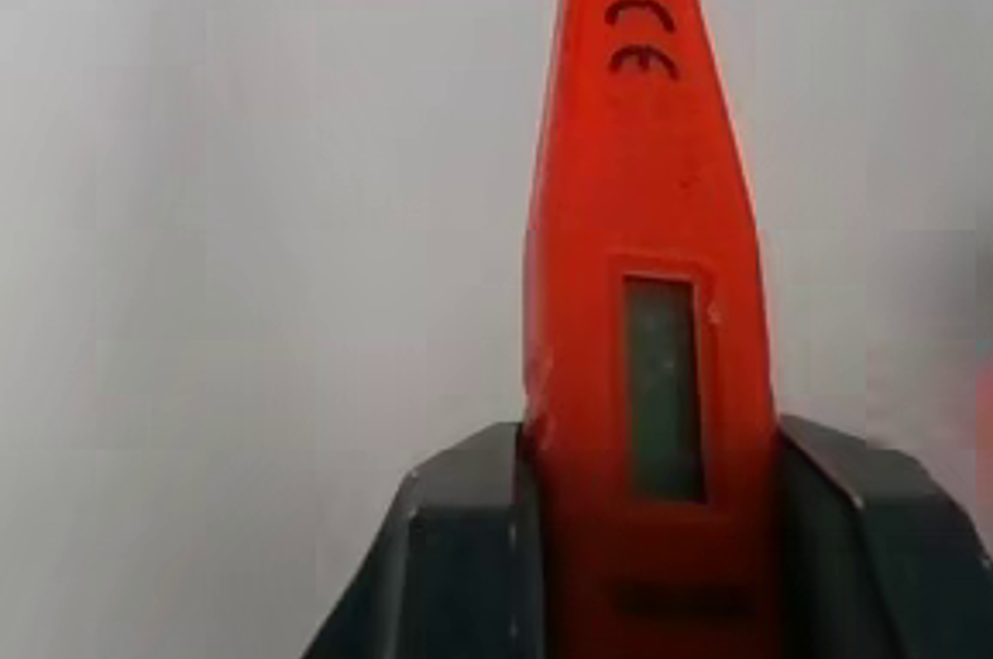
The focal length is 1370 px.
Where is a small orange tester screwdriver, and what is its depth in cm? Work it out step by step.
Location: (647, 379)
Endpoints: (528, 383), (768, 372)
Size in the image = √((768 - 528)² + (383 - 372)²) = 240 px
Actual size ≈ 1.5 cm
Depth = focal length × actual size / size in the image = 1370 × 1.5 / 240 = 8.6 cm
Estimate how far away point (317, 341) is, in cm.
13.5
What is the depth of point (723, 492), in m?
0.084
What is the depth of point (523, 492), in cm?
8.1
